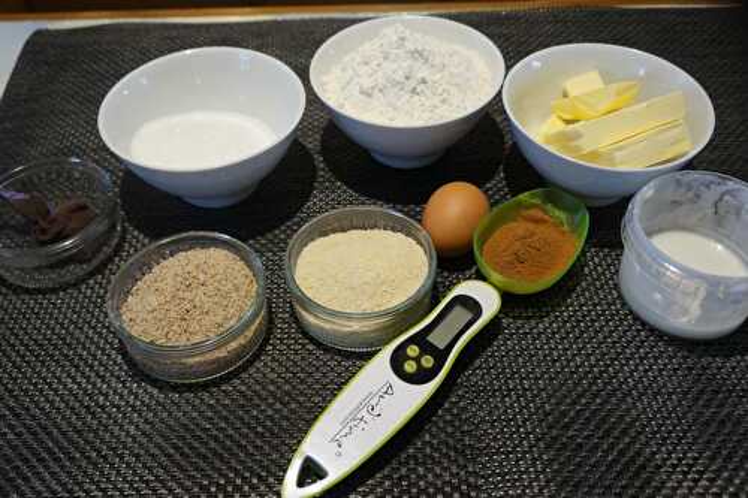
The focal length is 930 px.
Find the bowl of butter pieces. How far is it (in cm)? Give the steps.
Position in the image: (605, 118)
Endpoints: (504, 106), (712, 130)
Span in the image = sqrt((712 - 504)^2 + (130 - 106)^2) = 209 px
True span ≈ 14.2 cm
Depth = focal length * true span / span in the image = 930 * 14.2 / 209 = 63.2 cm
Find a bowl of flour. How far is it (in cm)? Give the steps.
Position in the image: (407, 84)
Endpoints: (314, 88), (503, 80)
Span in the image = sqrt((503 - 314)^2 + (88 - 80)^2) = 189 px
True span ≈ 13.2 cm
Depth = focal length * true span / span in the image = 930 * 13.2 / 189 = 65.0 cm
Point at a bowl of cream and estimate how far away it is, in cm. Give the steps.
Position in the image: (204, 121)
Endpoints: (100, 135), (302, 109)
Span in the image = sqrt((302 - 100)^2 + (135 - 109)^2) = 204 px
True span ≈ 14.6 cm
Depth = focal length * true span / span in the image = 930 * 14.6 / 204 = 66.6 cm
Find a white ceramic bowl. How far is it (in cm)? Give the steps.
Position in the image: (612, 69)
Endpoints: (504, 108), (714, 118)
Span in the image = sqrt((714 - 504)^2 + (118 - 108)^2) = 210 px
True span ≈ 14.8 cm
Depth = focal length * true span / span in the image = 930 * 14.8 / 210 = 65.5 cm
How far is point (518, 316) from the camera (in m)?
0.595
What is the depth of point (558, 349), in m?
0.581
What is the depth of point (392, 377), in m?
0.541
